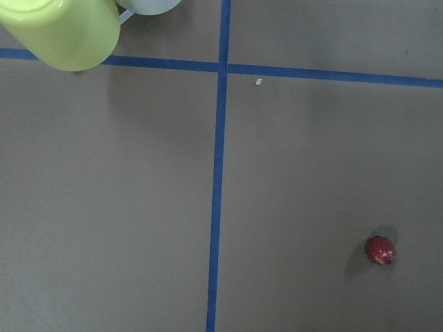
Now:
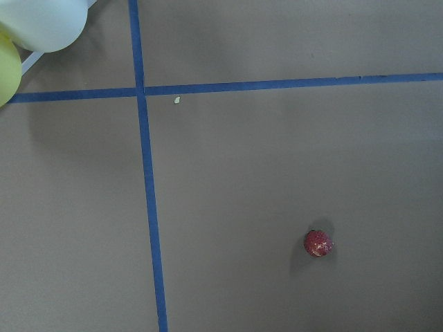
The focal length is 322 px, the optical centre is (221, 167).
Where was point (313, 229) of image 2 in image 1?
[378, 235]
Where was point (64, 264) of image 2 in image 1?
[124, 232]
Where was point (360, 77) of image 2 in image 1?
out of view
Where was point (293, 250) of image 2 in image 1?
[353, 253]
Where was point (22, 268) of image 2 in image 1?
[84, 229]
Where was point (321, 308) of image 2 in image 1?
[371, 315]
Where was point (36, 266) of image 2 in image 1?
[98, 230]
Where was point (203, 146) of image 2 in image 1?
[278, 134]
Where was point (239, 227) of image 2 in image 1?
[301, 222]
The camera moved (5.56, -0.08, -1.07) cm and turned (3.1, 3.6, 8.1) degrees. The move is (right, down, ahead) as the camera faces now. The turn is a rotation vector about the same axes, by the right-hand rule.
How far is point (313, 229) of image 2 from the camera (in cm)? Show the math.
In image 1: (378, 235)
Lens distortion: small
With the camera's turn undone = (378, 235) rotated by (-3.1, -3.6, -8.1) degrees = (364, 230)
Shift in x = 364 - 313 = 51 px
Pixels from centre = 364 - 221 = 143 px
Depth = (focal length × move right - pixels from centre × move ahead) / shift = (322 × 5.56 - 143 × (-1.07)) / 51 = (1790.32 - (-153.01)) / 51 = 1943.33 / 51 = 38.1 cm
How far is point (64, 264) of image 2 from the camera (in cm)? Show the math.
In image 1: (124, 232)
Lens distortion: small
With the camera's turn undone = (124, 232) rotated by (-3.1, -3.6, -8.1) degrees = (112, 267)
Shift in x = 112 - 64 = 48 px
Pixels from centre = 112 - 221 = -109 px
Depth = (focal length × move right - pixels from centre × move ahead) / shift = (322 × 5.56 - (-109) × (-1.07)) / 48 = (1790.32 - 116.63) / 48 = 1673.69 / 48 = 34.9 cm
